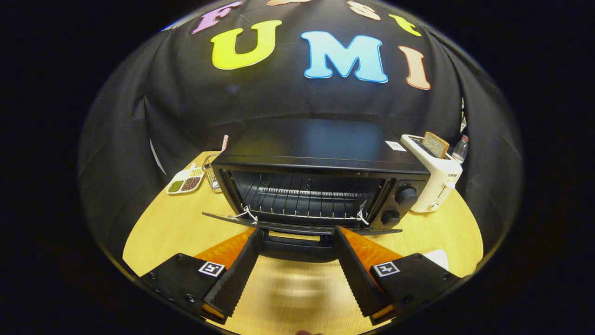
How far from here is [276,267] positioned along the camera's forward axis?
0.704 feet

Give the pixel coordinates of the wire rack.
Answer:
(302, 200)

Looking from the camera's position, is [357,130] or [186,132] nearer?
[357,130]

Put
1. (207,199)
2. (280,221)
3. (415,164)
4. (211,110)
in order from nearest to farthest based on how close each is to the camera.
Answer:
(415,164), (280,221), (207,199), (211,110)

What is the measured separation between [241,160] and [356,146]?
181 millimetres

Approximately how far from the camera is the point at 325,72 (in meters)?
0.454

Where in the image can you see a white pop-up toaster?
(434, 179)

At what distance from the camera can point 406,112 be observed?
1.727 feet

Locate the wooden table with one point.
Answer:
(167, 223)

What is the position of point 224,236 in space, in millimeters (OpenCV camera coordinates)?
(-176, 174, 275)

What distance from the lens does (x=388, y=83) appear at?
45.5 centimetres

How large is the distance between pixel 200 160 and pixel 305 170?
2.008 feet

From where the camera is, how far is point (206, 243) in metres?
0.246

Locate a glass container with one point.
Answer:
[211, 174]

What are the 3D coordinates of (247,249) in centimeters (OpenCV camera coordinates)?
(-4.3, 7.3, 9.8)

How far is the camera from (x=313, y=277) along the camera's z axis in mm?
195

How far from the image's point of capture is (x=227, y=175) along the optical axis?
0.693ft

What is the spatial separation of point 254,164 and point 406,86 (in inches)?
29.05

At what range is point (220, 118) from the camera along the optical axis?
1.789ft

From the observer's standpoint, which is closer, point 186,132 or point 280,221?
point 280,221

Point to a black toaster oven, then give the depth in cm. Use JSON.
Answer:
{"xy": [320, 158], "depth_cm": 20.1}

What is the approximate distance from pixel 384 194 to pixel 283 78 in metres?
0.556

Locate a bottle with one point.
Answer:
(460,149)
